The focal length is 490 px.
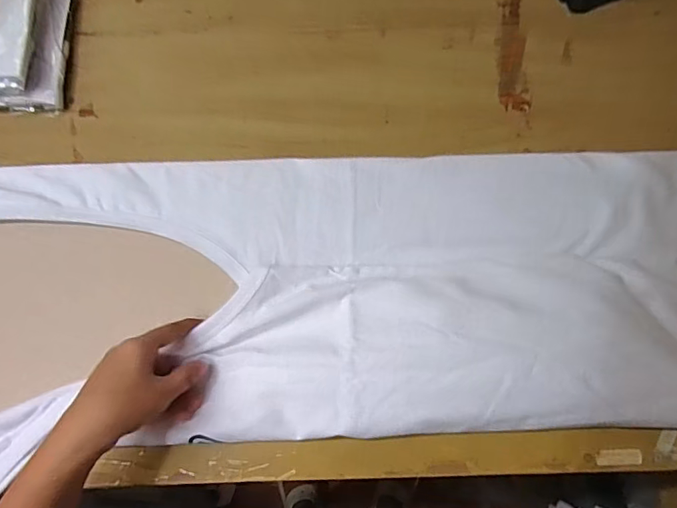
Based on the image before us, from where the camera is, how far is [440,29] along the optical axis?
0.532 m

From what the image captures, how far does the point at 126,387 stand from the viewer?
33.1cm

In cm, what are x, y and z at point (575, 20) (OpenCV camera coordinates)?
(24.4, -23.6, 53.2)

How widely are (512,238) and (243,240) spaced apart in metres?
0.239

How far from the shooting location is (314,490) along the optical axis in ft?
3.642

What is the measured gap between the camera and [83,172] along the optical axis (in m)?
0.478

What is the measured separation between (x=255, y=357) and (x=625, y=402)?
0.298 m

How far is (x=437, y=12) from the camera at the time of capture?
1.769 ft

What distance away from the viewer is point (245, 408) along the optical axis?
1.271 ft

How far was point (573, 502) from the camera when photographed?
826 millimetres

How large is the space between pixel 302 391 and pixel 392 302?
0.103 meters

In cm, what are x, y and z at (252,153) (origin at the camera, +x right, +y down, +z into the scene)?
(-8.3, -9.4, 49.4)

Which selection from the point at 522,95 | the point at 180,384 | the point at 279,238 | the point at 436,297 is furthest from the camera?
the point at 522,95

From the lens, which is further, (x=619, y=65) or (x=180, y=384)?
(x=619, y=65)

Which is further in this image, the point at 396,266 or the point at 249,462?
the point at 396,266

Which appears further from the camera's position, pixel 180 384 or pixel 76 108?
pixel 76 108

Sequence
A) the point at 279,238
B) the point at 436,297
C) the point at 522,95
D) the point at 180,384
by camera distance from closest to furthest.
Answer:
the point at 180,384 < the point at 436,297 < the point at 279,238 < the point at 522,95

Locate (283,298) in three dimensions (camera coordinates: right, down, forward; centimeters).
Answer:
(-4.7, 4.0, 42.1)

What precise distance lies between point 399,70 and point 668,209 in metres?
0.286

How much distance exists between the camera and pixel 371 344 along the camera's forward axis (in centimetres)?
38.8

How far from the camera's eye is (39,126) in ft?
1.638

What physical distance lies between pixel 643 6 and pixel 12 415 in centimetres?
70.9

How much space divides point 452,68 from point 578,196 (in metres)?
0.179
